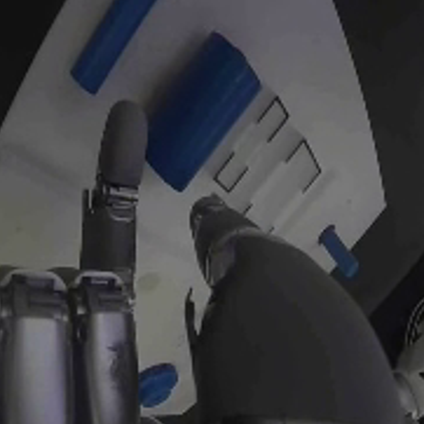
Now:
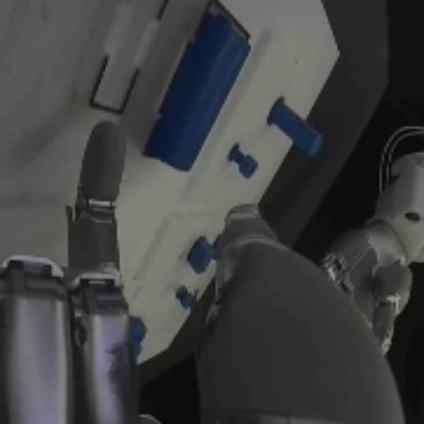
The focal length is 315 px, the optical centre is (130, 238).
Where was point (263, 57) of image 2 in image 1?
[325, 189]
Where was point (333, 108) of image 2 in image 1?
[374, 253]
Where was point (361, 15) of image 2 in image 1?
[411, 176]
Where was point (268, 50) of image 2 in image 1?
[330, 185]
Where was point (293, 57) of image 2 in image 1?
[348, 196]
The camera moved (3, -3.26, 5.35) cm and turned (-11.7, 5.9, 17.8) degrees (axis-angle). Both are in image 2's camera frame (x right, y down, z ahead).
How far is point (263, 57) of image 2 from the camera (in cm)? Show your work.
In image 1: (325, 189)
Lens distortion: too large to triangulate
Estimated depth ~ 18.9 cm
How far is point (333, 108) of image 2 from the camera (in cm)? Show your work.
In image 1: (374, 253)
Lens distortion: too large to triangulate
Estimated depth ~ 34.7 cm
